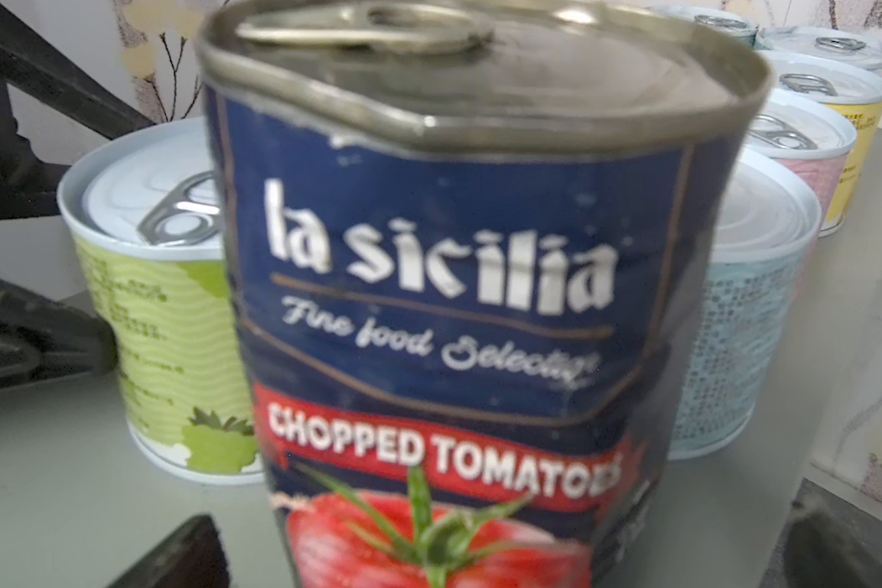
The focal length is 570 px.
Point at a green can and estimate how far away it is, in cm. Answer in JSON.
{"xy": [139, 195], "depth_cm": 12.7}
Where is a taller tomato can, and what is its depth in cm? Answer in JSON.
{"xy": [474, 153], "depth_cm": 5.0}
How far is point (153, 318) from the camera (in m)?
0.12
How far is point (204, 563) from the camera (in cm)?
9.1
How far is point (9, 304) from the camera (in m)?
0.12
